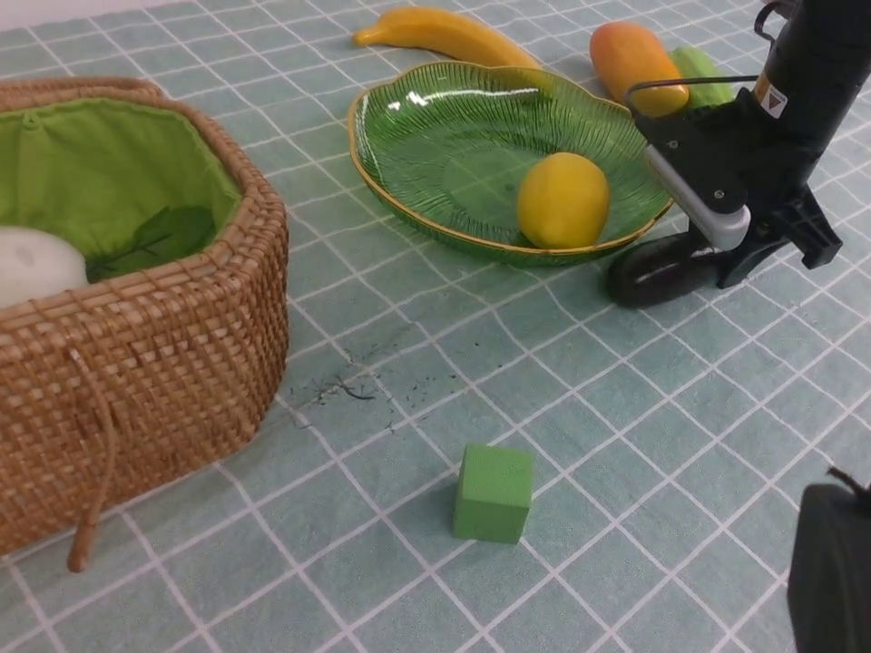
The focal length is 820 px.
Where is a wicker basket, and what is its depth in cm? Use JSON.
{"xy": [116, 375], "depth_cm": 34.0}
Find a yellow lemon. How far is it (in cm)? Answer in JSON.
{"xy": [563, 191], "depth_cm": 55.3}
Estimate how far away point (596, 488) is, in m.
0.480
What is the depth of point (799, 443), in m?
0.540
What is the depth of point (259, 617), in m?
0.386
